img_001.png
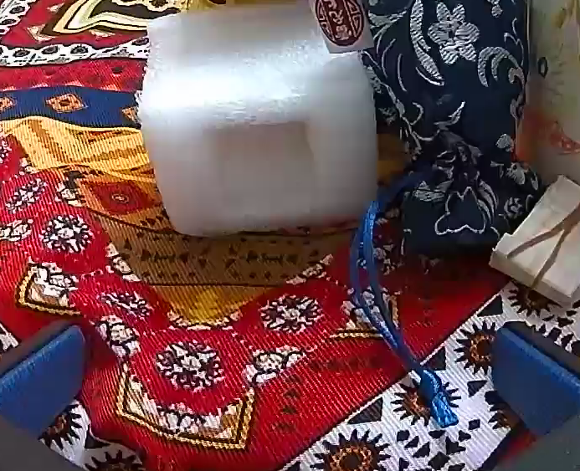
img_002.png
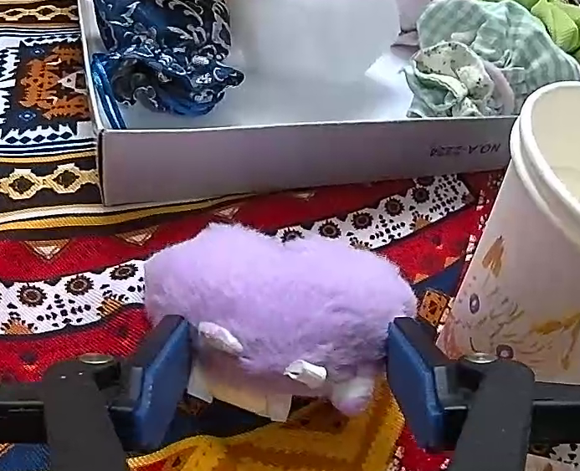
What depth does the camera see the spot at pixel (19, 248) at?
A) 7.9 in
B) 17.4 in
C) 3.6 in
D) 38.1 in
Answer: A
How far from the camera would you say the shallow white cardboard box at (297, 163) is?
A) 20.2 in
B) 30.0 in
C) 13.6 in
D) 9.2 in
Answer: D
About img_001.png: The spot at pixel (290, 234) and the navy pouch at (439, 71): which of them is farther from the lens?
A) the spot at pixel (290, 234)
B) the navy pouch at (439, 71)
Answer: A
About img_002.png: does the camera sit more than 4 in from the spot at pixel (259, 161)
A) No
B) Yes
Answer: B
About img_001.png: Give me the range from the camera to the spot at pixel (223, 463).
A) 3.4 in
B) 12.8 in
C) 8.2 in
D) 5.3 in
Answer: D
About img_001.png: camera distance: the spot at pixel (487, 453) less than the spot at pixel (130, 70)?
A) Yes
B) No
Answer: A
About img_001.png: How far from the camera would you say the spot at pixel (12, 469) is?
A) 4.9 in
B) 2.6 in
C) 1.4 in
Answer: B
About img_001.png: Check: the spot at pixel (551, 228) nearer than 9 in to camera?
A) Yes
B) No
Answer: A
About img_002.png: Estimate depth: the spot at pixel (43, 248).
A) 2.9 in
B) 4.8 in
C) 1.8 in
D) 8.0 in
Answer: D
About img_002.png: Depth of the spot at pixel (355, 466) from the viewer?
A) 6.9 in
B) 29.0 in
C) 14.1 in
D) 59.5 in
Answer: A
